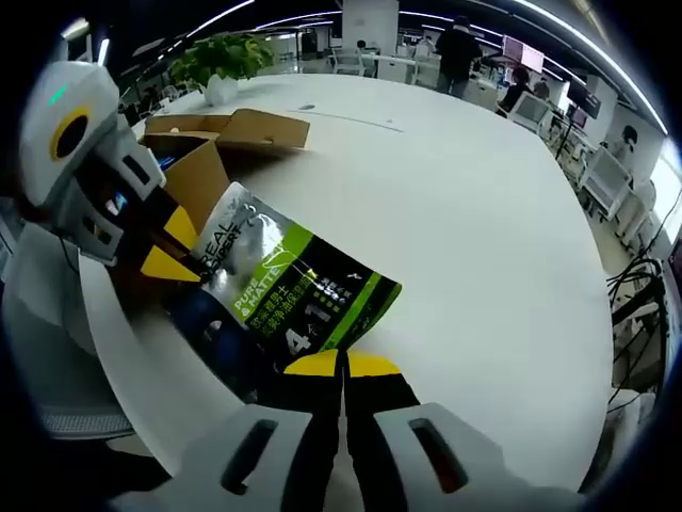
Is it the cardboard shoe box seen at [208, 144] or the pouch seen at [288, 283] that's farther from the camera?
the cardboard shoe box
The spot at pixel [317, 329] or the round white table seen at [469, 213]: which one is nearer the camera?
the spot at pixel [317, 329]
Is the distance from the camera to the spot at pixel [204, 187] greater than the distance to the spot at pixel [469, 144]? (Y/N)
N
For the spot at pixel [361, 85] and the spot at pixel [441, 89], whose distance to the camera is larger?
the spot at pixel [441, 89]
What's the length of the vector from the round white table seen at [469, 213] to the spot at pixel [469, 144]?
24.0cm
From the viewpoint of this shot, is the spot at pixel [390, 73] under 390cm away? (Y/N)
Y
